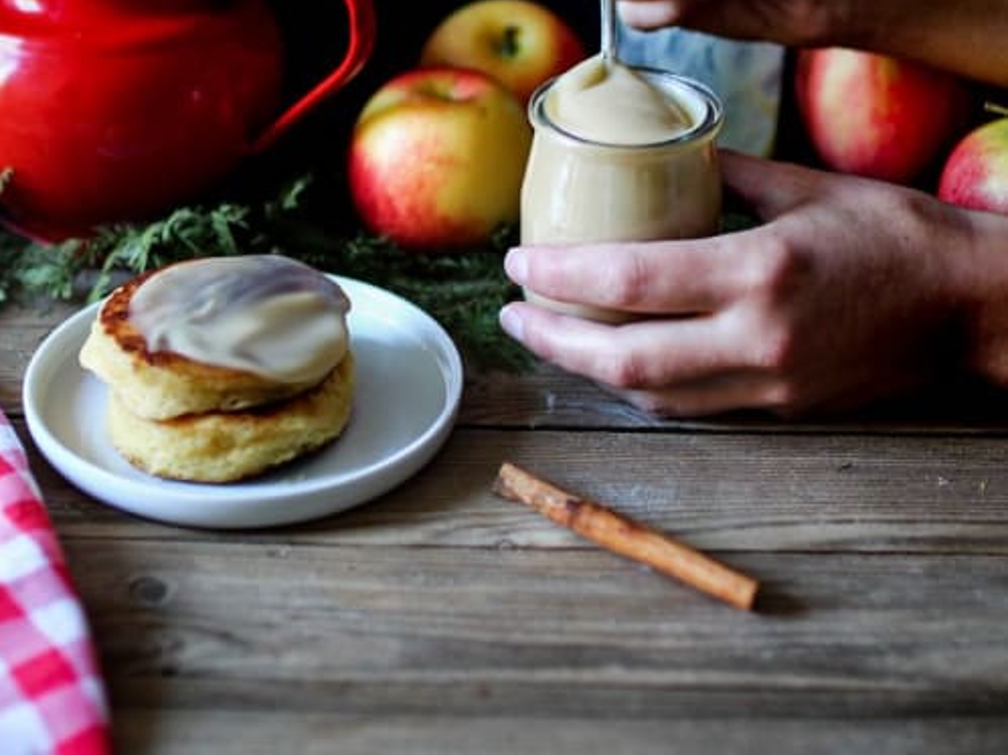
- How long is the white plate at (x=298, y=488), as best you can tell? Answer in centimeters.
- 15.1 centimeters
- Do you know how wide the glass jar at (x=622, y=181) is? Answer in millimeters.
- 78 millimeters
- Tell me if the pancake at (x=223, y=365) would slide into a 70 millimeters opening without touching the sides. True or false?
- false
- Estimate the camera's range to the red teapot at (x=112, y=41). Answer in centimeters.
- 88.0 centimeters
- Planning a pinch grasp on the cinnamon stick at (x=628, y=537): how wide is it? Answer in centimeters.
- 1.1 centimeters
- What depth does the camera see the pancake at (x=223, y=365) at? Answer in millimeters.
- 724 millimeters
